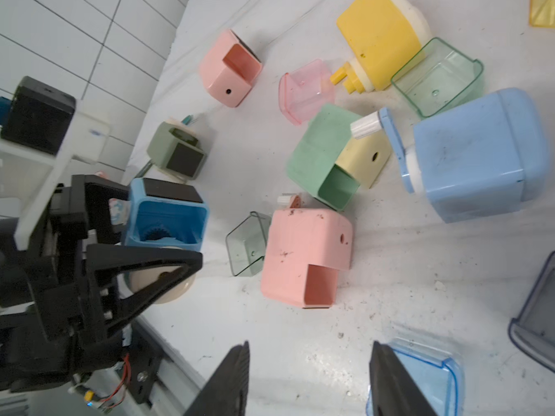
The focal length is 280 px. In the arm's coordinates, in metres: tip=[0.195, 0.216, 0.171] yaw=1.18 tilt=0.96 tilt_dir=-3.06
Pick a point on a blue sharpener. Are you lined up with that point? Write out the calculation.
Blue sharpener: at (165, 211)
Where the gripper would land if lowered straight down: (420, 333)
Gap right in the image ≈ -0.162 m
Gap up in the image ≈ 0.087 m
Image right, in the arm's axes = (cos(yaw), sin(yaw)) = (cos(1.18), sin(1.18)) = (0.381, 0.925)
Image up, in the arm's axes = (-sin(yaw), cos(yaw)) = (-0.925, 0.381)
Move = gap right × image right + gap up × image up = -0.162 × (0.381, 0.925) + 0.087 × (-0.925, 0.381) = (-0.142, -0.117) m
Target = tip + move = (0.195, 0.216) + (-0.142, -0.117) = (0.053, 0.099) m
Distance to move = √((-0.142)² + (-0.117)²) = 0.184 m
Lined up (within 0.02 m)? 0.184 ≥ 0.02, so no
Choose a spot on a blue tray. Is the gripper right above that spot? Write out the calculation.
Blue tray: at (427, 378)
Where the gripper would land if lowered straight down: (420, 333)
Gap right in the image ≈ 0.002 m
Gap up in the image ≈ -0.028 m
Image right, in the arm's axes = (cos(yaw), sin(yaw)) = (cos(1.18), sin(1.18)) = (0.381, 0.925)
Image up, in the arm's axes = (-sin(yaw), cos(yaw)) = (-0.925, 0.381)
Move = gap right × image right + gap up × image up = 0.002 × (0.381, 0.925) + (-0.028) × (-0.925, 0.381) = (0.027, -0.009) m
Target = tip + move = (0.195, 0.216) + (0.027, -0.009) = (0.222, 0.207) m
Distance to move = √(0.027² + (-0.009)²) = 0.028 m
Lined up (within 0.02 m)? 0.028 ≥ 0.02, so no
